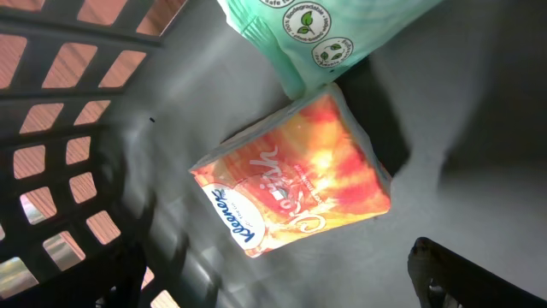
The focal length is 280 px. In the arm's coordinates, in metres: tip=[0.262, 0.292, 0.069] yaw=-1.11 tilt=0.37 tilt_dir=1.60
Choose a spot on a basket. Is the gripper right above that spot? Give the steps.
Basket: pixel (51, 111)
Spot straight below the gripper: (290, 221)
Gap right in the picture: about -0.109 m
Gap up in the picture: about 0.041 m
Picture right, in the arm's axes = (cos(yaw), sin(yaw)) = (cos(-1.11), sin(-1.11)) = (0.445, -0.896)
Picture up, in the arm's axes = (-sin(yaw), cos(yaw)) = (0.896, 0.445)
Move = gap right * picture right + gap up * picture up = -0.109 * (0.445, -0.896) + 0.041 * (0.896, 0.445) = (-0.012, 0.116) m
Target = tip + move = (0.262, 0.292) + (-0.012, 0.116) = (0.250, 0.408) m
Distance to move = sqrt((-0.012)^2 + 0.116^2) = 0.117 m
Lined up (within 0.02 m)? 0.117 >= 0.02, so no
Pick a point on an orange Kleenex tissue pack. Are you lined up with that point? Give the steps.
Orange Kleenex tissue pack: pixel (294, 174)
Spot straight below the gripper: (290, 221)
Gap right in the picture: about 0.002 m
Gap up in the picture: about 0.021 m
Picture right, in the arm's axes = (cos(yaw), sin(yaw)) = (cos(-1.11), sin(-1.11)) = (0.445, -0.896)
Picture up, in the arm's axes = (-sin(yaw), cos(yaw)) = (0.896, 0.445)
Move = gap right * picture right + gap up * picture up = 0.002 * (0.445, -0.896) + 0.021 * (0.896, 0.445) = (0.020, 0.008) m
Target = tip + move = (0.262, 0.292) + (0.020, 0.008) = (0.282, 0.300) m
Distance to move = sqrt(0.020^2 + 0.008^2) = 0.022 m
Lined up (within 0.02 m)? 0.022 >= 0.02, so no
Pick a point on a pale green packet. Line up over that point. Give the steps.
Pale green packet: pixel (325, 34)
Spot straight below the gripper: (290, 221)
Gap right in the picture: about 0.011 m
Gap up in the picture: about 0.071 m
Picture right, in the arm's axes = (cos(yaw), sin(yaw)) = (cos(-1.11), sin(-1.11)) = (0.445, -0.896)
Picture up, in the arm's axes = (-sin(yaw), cos(yaw)) = (0.896, 0.445)
Move = gap right * picture right + gap up * picture up = 0.011 * (0.445, -0.896) + 0.071 * (0.896, 0.445) = (0.069, 0.022) m
Target = tip + move = (0.262, 0.292) + (0.069, 0.022) = (0.331, 0.314) m
Distance to move = sqrt(0.069^2 + 0.022^2) = 0.072 m
Lined up to begin with (within 0.02 m)? 0.072 >= 0.02, so no
